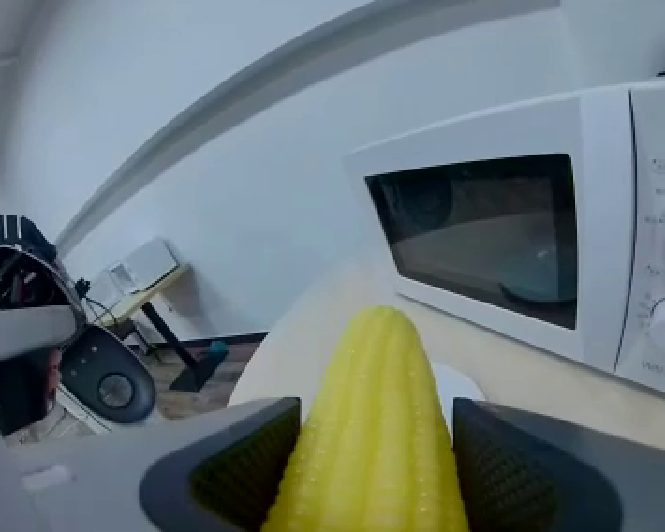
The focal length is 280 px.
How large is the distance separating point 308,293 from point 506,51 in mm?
1161

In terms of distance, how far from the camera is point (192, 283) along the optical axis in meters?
2.027

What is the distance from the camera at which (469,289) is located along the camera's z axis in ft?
1.034

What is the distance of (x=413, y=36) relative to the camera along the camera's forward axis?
2.981 ft

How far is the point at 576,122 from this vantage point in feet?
0.420

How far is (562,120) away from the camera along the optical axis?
0.136m

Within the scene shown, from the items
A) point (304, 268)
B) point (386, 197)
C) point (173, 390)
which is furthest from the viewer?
point (173, 390)

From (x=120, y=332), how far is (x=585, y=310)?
2.976 metres

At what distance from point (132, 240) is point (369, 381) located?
2.533 metres

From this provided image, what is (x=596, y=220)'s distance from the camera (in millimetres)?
140

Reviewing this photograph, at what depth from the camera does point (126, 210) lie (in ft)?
6.273

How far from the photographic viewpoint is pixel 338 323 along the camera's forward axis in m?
0.501

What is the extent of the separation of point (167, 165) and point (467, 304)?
1846 millimetres

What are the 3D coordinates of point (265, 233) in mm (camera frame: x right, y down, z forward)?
(-382, -184, 1595)

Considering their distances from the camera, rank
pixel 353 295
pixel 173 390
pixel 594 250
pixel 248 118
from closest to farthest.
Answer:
pixel 594 250 → pixel 353 295 → pixel 248 118 → pixel 173 390

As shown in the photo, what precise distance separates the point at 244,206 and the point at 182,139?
53.6cm

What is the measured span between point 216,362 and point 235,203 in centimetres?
122.3

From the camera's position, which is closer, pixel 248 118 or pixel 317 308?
pixel 317 308

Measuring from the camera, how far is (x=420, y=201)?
0.313m

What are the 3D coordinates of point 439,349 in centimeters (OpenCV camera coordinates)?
(13.7, 11.0, 34.3)

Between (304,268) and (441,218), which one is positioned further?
(304,268)

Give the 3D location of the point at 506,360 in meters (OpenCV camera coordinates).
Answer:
(0.196, 0.110, 0.274)
